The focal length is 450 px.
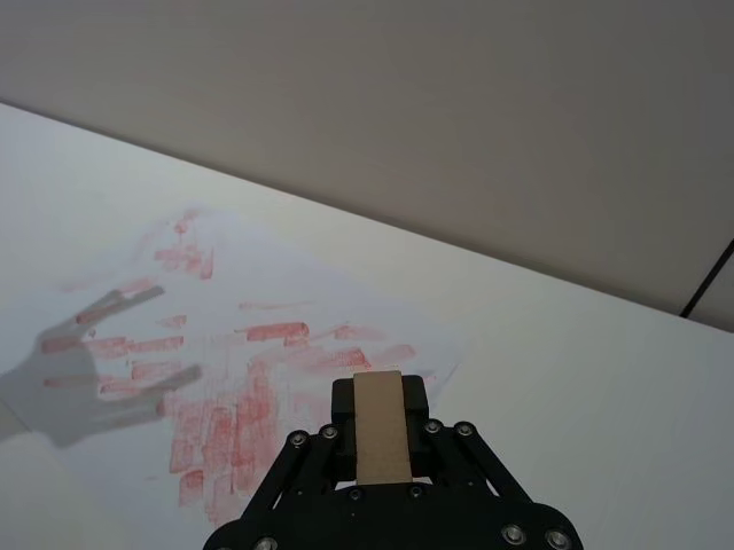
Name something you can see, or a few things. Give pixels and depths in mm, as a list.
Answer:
- stamp (381,427): 147 mm
- paper (231,345): 311 mm

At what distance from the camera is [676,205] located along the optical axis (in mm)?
271

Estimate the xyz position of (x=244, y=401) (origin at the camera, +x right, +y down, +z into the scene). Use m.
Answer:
(-0.076, 0.079, 0.281)

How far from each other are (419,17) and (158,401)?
0.29 m

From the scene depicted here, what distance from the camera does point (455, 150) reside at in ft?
1.08

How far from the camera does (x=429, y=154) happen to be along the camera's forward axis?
0.34m

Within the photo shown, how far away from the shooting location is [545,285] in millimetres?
333

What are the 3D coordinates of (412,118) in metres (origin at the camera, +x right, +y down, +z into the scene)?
(0.034, -0.116, 0.334)

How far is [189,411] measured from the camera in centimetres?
27.6

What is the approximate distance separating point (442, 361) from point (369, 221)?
6.15 inches

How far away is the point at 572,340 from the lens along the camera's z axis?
11.78 inches

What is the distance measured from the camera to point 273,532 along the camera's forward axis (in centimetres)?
10.1

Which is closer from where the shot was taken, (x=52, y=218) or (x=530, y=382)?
(x=530, y=382)

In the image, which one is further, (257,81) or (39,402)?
(257,81)

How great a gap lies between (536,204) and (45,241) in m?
0.41

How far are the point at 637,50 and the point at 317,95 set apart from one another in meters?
0.23

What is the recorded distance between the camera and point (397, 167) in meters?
0.37

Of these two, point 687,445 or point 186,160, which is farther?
point 186,160
